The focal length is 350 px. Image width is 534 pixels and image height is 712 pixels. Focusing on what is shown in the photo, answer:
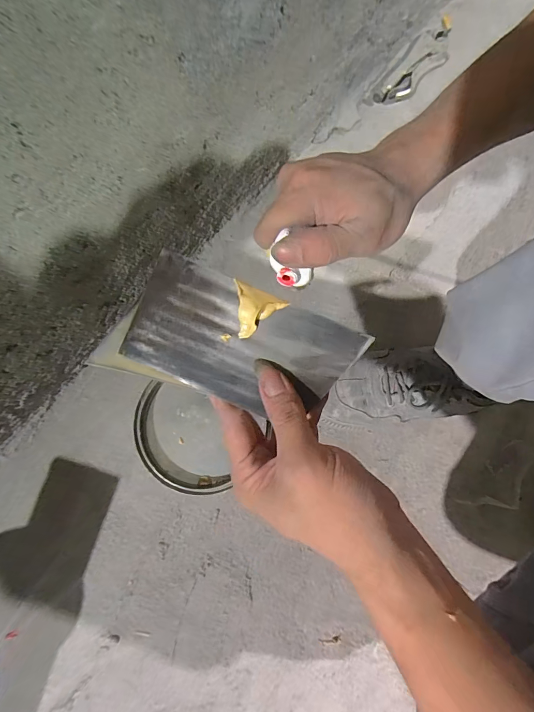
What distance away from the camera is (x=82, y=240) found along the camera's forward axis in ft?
1.109

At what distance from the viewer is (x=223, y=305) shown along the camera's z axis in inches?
9.00

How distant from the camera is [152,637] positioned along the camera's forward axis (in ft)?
1.430

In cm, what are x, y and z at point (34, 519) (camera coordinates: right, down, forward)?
(-29.9, 21.1, 45.7)

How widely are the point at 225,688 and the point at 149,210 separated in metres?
0.567

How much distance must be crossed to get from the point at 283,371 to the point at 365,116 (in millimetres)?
582

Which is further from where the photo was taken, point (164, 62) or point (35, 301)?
point (35, 301)

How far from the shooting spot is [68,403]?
0.488 metres

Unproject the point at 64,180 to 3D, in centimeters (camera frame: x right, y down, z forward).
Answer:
(-16.1, -14.0, 28.2)

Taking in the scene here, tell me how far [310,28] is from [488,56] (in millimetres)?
238

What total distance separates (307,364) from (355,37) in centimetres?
51.6

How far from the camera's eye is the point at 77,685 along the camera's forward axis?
425 millimetres

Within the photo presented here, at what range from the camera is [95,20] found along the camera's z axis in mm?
227

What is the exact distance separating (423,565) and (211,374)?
0.162 meters

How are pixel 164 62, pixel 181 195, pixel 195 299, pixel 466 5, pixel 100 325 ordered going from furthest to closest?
pixel 466 5 > pixel 100 325 > pixel 181 195 > pixel 164 62 > pixel 195 299

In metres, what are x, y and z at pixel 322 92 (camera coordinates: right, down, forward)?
(0.077, -0.370, 0.498)

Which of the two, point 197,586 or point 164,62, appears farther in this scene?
point 197,586

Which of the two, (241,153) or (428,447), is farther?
(428,447)

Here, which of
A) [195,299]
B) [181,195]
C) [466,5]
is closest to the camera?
[195,299]

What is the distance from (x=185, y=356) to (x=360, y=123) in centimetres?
57.8

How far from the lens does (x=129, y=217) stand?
14.47 inches

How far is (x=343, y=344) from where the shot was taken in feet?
0.734

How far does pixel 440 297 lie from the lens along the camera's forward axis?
1.776 feet
